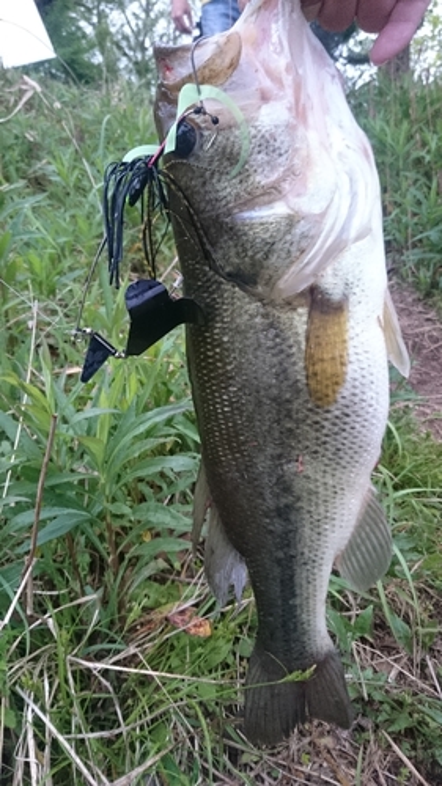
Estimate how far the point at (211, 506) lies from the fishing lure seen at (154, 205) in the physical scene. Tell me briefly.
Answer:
Roughly 131 millimeters.
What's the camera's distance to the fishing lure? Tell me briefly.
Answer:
Estimated at 417 millimeters.
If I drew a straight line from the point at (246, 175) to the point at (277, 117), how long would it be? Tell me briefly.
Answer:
They're about 25 millimeters apart.
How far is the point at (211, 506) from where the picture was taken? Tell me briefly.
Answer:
Close to 451 millimeters.
